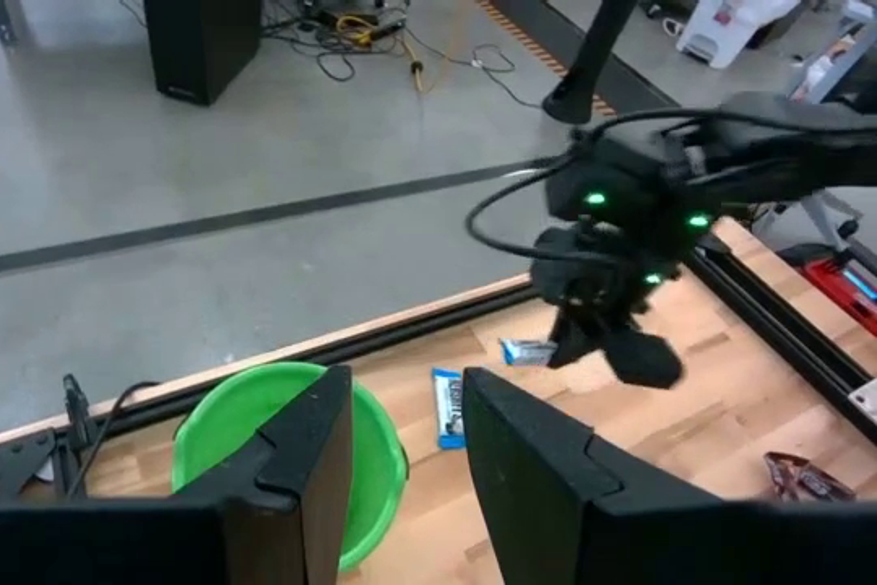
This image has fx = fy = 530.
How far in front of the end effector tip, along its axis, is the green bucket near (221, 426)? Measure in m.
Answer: 0.26 m
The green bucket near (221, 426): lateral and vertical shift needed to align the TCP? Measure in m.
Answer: left by 0.12 m, down by 0.18 m
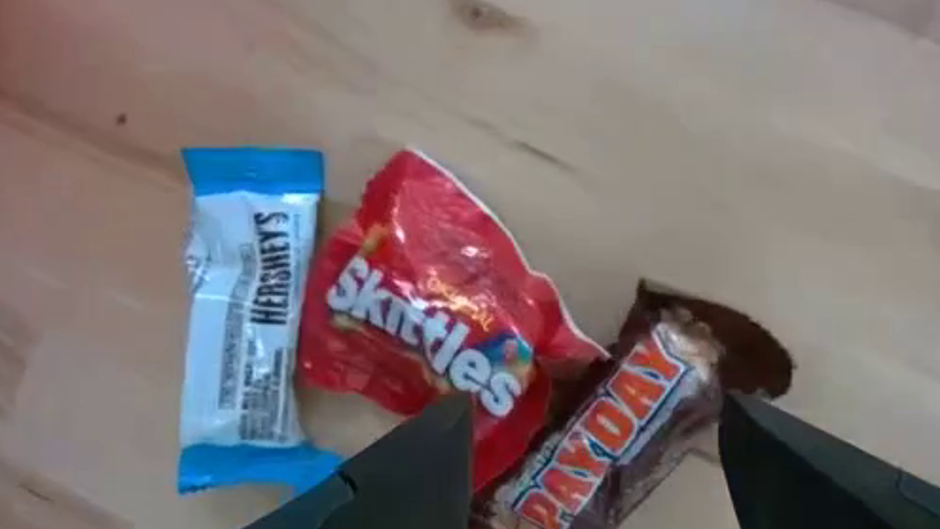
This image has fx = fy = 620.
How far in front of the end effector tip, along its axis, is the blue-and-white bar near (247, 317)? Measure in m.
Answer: 0.05 m
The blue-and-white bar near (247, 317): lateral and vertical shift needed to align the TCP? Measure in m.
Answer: left by 0.09 m, up by 0.00 m
